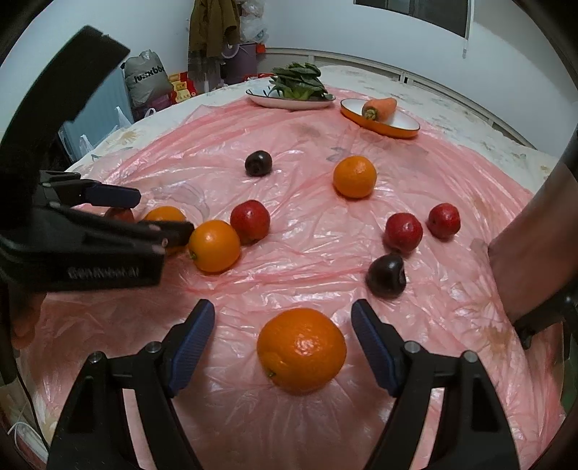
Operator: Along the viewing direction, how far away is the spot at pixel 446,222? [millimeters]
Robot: 162
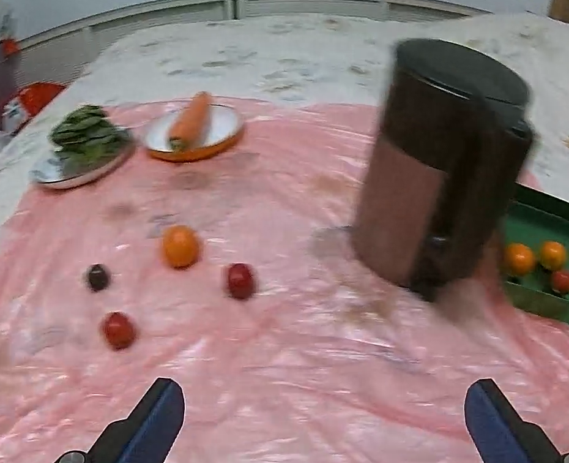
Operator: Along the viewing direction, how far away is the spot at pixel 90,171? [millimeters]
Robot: 525
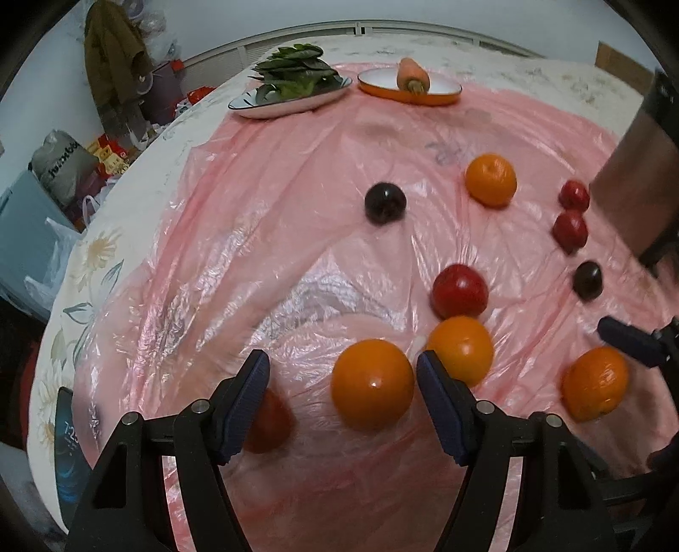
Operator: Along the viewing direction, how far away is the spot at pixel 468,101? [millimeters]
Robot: 300
